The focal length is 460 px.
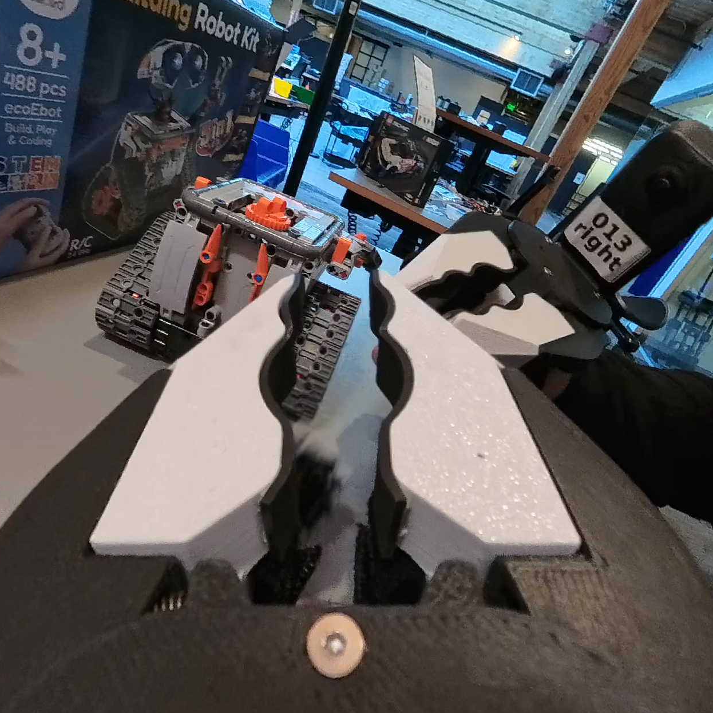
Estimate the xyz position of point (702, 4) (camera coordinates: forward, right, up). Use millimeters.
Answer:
(4795, 3663, 3771)

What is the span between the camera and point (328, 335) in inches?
11.78

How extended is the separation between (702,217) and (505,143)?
2476mm

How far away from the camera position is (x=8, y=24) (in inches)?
8.72

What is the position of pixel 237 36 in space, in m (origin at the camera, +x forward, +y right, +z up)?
(0.390, -0.108, 0.289)

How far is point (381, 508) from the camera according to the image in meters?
0.077

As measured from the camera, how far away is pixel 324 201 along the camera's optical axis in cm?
372.6

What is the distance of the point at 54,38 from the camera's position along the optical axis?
246 millimetres

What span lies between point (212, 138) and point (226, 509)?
0.460 metres

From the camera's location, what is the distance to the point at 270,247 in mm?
263

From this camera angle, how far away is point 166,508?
68 mm

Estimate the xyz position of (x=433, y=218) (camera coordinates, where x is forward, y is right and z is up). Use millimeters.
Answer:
(1676, 276, 518)

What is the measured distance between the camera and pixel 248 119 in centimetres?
48.0

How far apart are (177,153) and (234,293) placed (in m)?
0.207

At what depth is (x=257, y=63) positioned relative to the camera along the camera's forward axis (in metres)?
0.440

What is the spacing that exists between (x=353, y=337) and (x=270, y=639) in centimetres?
40.0

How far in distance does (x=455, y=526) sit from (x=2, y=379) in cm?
27.1

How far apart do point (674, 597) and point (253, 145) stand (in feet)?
1.883
